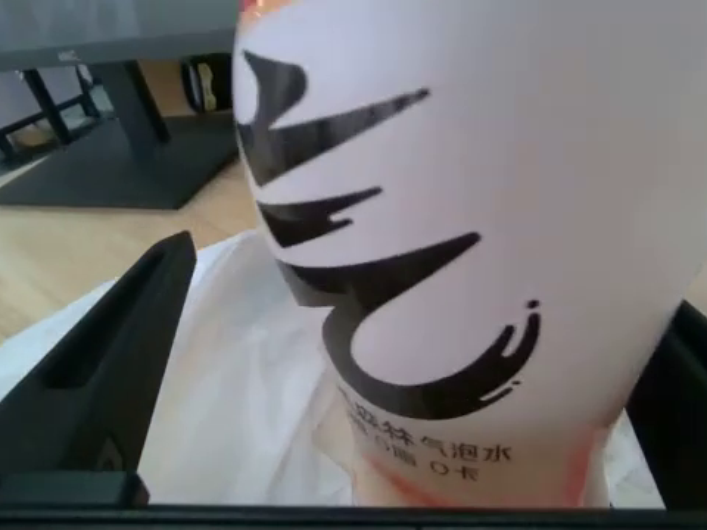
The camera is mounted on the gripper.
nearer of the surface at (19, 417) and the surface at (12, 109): The surface at (19, 417)
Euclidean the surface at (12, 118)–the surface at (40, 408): 38.4 inches
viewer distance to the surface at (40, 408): 2.7 inches
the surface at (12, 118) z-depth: 32.5 inches
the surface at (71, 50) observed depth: 15.0 inches
